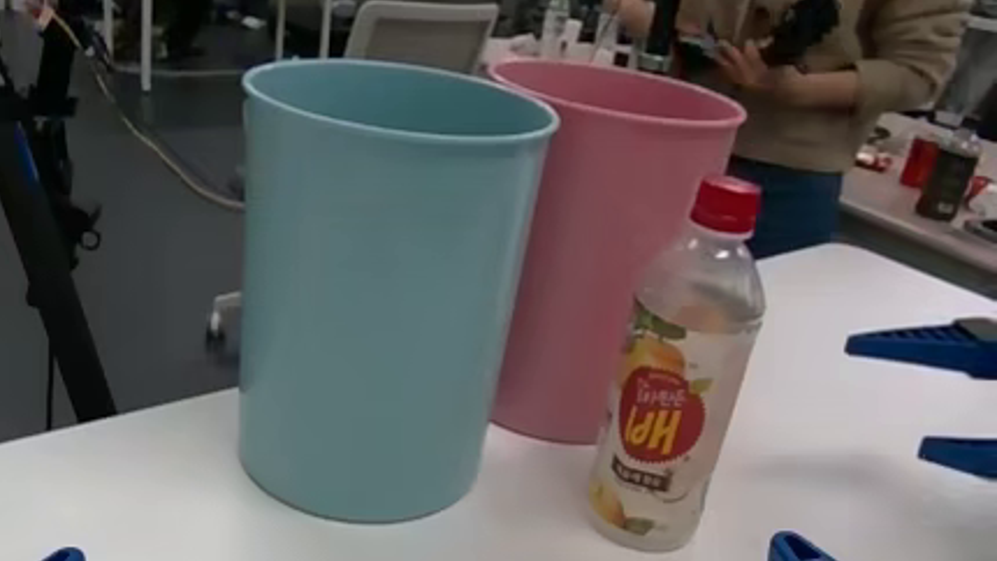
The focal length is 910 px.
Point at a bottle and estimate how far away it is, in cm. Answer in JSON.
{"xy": [694, 330], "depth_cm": 42.3}
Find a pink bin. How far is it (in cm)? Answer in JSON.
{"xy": [620, 170], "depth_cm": 48.4}
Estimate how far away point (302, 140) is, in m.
0.377
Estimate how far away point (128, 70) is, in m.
4.348
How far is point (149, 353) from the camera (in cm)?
227.2
